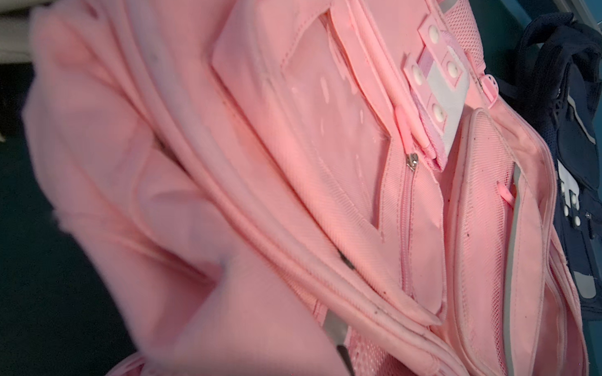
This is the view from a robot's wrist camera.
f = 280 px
The z-distance from the camera to the surface at <544, 10> is 18 inches.
From where the picture was taken, the surface at <92, 311> is about 5 inches away.
Between the surface at <360, 208> and the surface at <495, 51>, the one closer to the camera is the surface at <360, 208>.
Going straight from the surface at <544, 10> to the surface at <135, 104> covers 26 inches.
